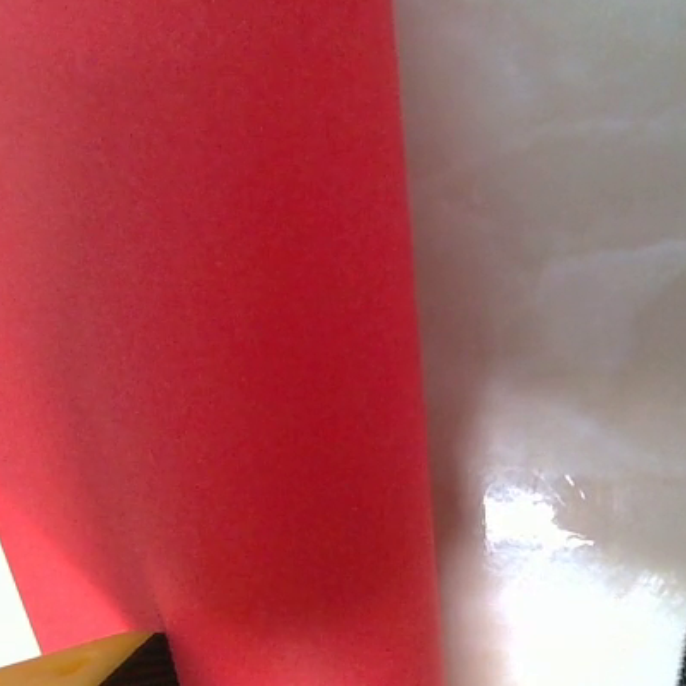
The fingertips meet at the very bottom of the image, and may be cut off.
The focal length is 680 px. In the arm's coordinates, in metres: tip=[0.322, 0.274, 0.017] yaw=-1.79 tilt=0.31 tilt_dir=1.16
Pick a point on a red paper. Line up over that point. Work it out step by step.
Red paper: pixel (187, 331)
Where the gripper would land: (442, 636)
Gap right in the picture ≈ -0.031 m
Gap up in the picture ≈ 0.045 m
Picture right, in the arm's axes = (cos(yaw), sin(yaw)) = (cos(-1.79), sin(-1.79)) = (-0.217, -0.976)
Picture up, in the arm's axes = (-sin(yaw), cos(yaw)) = (0.976, -0.217)
Move = gap right · picture right + gap up · picture up = -0.031 · (-0.217, -0.976) + 0.045 · (0.976, -0.217) = (0.051, 0.020) m
New position = tip + move = (0.322, 0.274) + (0.051, 0.020) = (0.373, 0.294) m
Distance to move = √(0.051² + 0.020²) = 0.055 m
Lined up before the move (within 0.02 m)? 0.055 ≥ 0.02, so no
